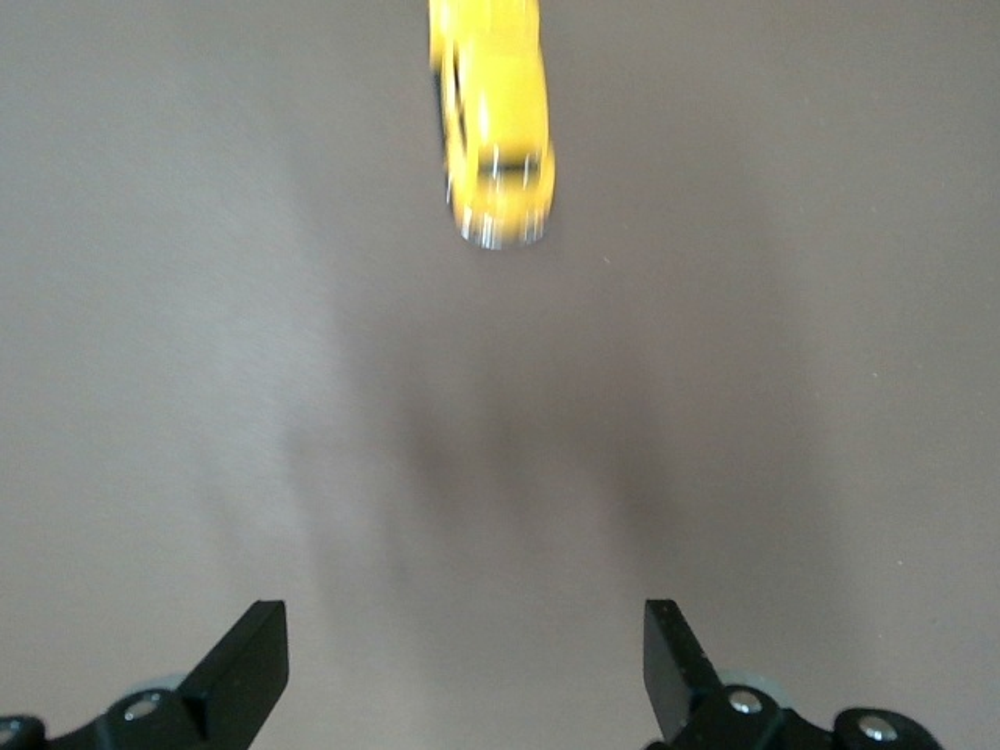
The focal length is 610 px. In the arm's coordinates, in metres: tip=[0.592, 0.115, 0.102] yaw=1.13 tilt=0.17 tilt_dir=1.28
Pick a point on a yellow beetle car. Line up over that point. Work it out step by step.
Yellow beetle car: pixel (488, 66)
Where the gripper would land: (440, 505)
Offset right in the image ≈ 0.022 m
Offset up in the image ≈ 0.182 m
Image right, in the arm's axes = (cos(yaw), sin(yaw)) = (cos(1.13), sin(1.13)) = (0.427, 0.904)
Image up, in the arm's axes = (-sin(yaw), cos(yaw)) = (-0.904, 0.427)
Move = offset right · image right + offset up · image up = 0.022 · (0.427, 0.904) + 0.182 · (-0.904, 0.427) = (-0.155, 0.098) m
New position = tip + move = (0.592, 0.115) + (-0.155, 0.098) = (0.437, 0.213) m
Distance to move = √((-0.155)² + 0.098²) = 0.183 m
Lined up before the move (within 0.02 m)? 0.183 ≥ 0.02, so no
